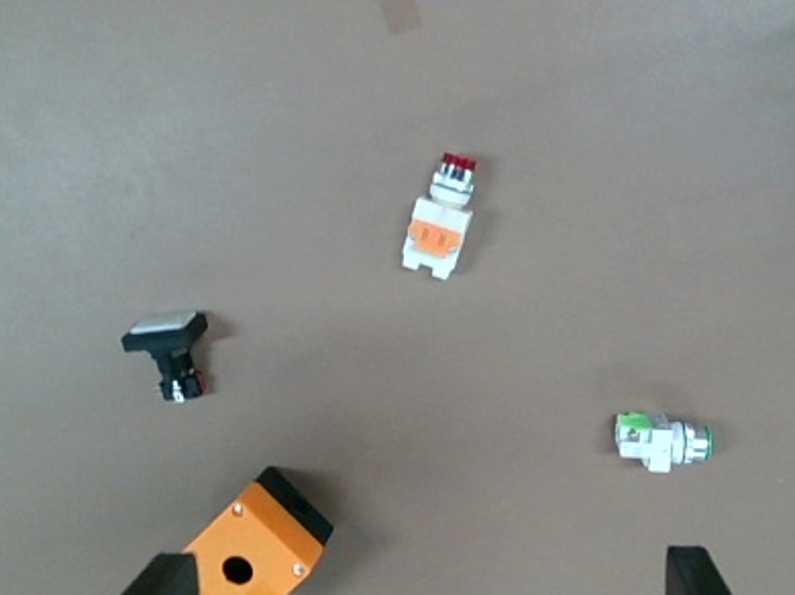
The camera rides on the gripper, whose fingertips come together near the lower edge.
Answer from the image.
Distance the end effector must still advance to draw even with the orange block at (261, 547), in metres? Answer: 0.354 metres
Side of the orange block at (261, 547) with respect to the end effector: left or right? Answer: left
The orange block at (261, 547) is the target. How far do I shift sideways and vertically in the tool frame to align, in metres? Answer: 0.142 metres to the left and 0.156 metres down
